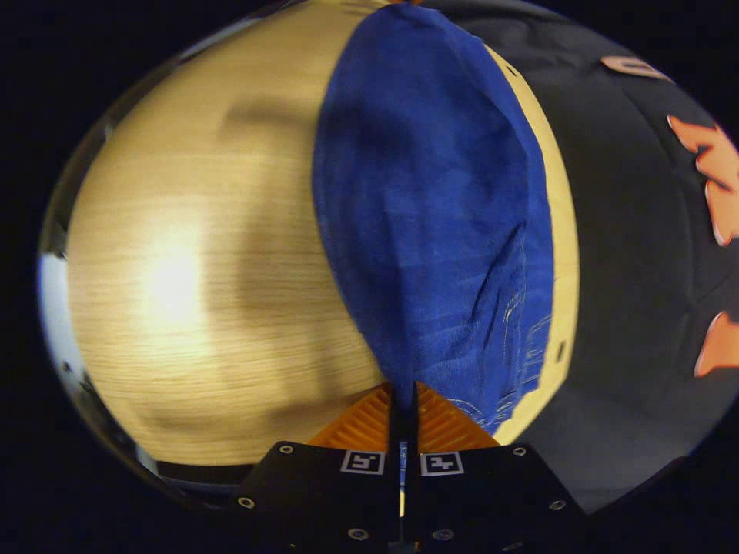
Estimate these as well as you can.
Out of point (610, 329) and the tabletop located at (215, 254), the one further from the camera is point (610, 329).
By my estimate, point (224, 275) is 83 mm from the camera.
By my estimate, point (592, 261) is 405 mm from the camera.
Subtracting the depth of point (196, 218) from that of point (469, 252) gives 74 mm.
From the camera's viewpoint, the farther of point (558, 292) and point (259, 235) is point (558, 292).
Point (259, 235) and the tabletop located at (215, 254) are 20 mm apart.
Going straight from point (224, 275) to point (592, 261) covers 663 mm.
